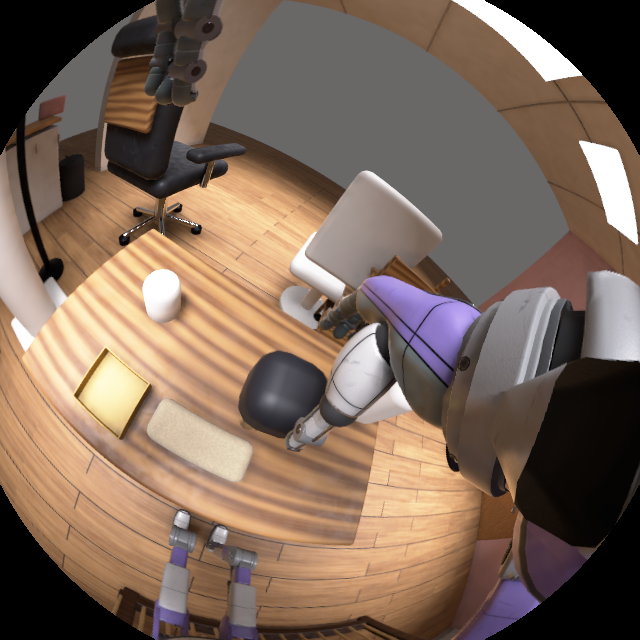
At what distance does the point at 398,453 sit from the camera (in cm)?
144.2

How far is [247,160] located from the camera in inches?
115.56

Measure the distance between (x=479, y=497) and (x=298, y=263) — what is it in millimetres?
3443

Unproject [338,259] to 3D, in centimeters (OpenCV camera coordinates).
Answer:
(9.0, -29.6, 102.9)

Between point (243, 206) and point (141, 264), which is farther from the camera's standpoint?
point (243, 206)

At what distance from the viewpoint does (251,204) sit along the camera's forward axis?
2203mm

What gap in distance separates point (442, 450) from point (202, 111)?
5690mm

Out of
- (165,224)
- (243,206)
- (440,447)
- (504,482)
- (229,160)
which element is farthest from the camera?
(229,160)

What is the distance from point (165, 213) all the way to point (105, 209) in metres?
0.798

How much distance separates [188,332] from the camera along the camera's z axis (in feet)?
1.388

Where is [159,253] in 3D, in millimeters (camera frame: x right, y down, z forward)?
(-448, -186, 470)

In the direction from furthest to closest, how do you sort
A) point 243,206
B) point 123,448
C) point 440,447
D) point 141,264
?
1. point 243,206
2. point 440,447
3. point 141,264
4. point 123,448

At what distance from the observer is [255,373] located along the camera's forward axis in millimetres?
208

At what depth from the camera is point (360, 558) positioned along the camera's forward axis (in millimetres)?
792

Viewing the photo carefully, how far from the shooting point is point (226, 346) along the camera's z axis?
18.05 inches

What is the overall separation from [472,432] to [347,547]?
1643mm

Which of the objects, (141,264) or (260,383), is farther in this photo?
(141,264)

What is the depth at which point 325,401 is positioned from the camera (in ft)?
0.352

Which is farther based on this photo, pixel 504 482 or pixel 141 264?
pixel 141 264

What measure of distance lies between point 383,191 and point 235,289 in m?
0.684

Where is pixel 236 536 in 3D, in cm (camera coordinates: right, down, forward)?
(-42.7, 110.8, 64.9)

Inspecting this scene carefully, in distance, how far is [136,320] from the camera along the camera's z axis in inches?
14.19

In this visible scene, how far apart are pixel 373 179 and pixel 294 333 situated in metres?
0.682
